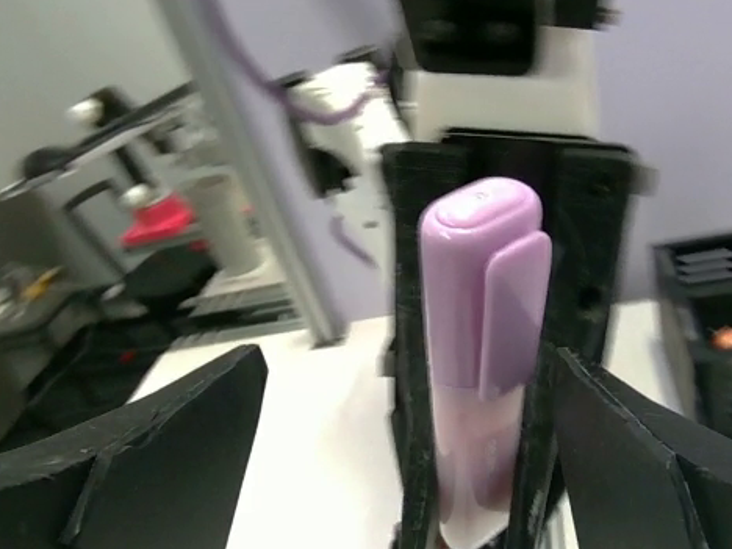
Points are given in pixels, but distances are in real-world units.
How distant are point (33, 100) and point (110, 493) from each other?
271.8 cm

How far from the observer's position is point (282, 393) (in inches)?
32.88

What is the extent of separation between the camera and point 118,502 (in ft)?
0.281

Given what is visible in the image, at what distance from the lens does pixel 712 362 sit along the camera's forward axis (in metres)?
0.471

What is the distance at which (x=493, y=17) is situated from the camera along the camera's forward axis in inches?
6.47

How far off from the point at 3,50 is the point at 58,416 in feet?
4.584

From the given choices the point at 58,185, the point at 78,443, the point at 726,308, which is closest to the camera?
the point at 78,443

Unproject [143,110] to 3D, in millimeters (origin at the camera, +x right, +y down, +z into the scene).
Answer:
(-309, -229, 891)

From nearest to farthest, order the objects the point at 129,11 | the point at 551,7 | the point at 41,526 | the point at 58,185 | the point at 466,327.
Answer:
the point at 41,526 → the point at 466,327 → the point at 551,7 → the point at 129,11 → the point at 58,185

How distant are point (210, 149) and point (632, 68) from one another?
24.96 inches

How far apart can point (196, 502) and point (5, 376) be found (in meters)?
2.024

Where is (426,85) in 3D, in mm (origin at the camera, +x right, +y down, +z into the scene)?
(19, -60, 195)

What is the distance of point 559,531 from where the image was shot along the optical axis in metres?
0.528

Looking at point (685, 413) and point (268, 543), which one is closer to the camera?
point (685, 413)

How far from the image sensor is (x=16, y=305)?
2512mm

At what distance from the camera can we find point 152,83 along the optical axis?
7.511ft

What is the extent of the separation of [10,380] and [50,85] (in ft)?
3.712

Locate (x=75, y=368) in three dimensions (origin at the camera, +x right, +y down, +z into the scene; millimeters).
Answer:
(-1287, 420, 2861)

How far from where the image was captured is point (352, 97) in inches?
17.84

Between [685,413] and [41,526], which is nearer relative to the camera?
[41,526]

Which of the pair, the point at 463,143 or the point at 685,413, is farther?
the point at 685,413

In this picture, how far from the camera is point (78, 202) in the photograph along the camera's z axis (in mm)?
1881

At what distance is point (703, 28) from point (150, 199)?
1.187m
